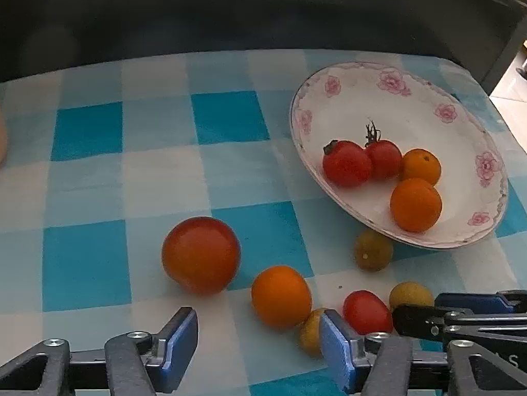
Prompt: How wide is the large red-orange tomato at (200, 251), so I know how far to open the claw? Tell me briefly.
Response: About 1.7 inches, judging by the image.

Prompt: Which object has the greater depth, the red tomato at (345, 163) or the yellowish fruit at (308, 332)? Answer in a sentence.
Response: The red tomato lies farther out.

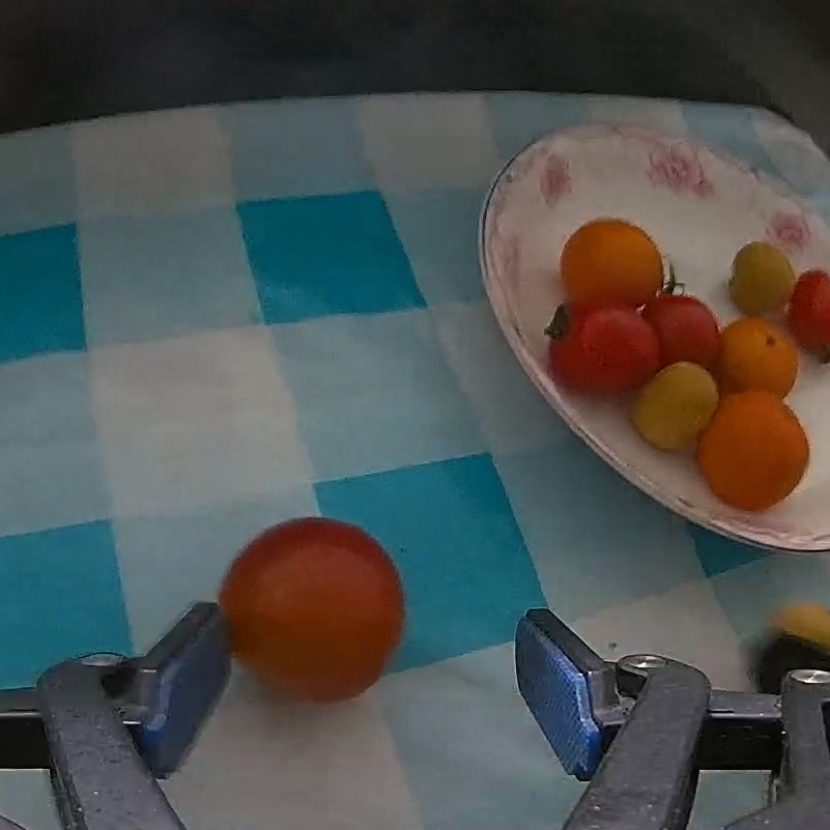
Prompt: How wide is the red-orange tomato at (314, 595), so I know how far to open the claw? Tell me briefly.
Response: About 1.6 inches, judging by the image.

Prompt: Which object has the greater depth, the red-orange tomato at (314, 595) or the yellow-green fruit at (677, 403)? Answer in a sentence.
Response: The yellow-green fruit lies farther out.

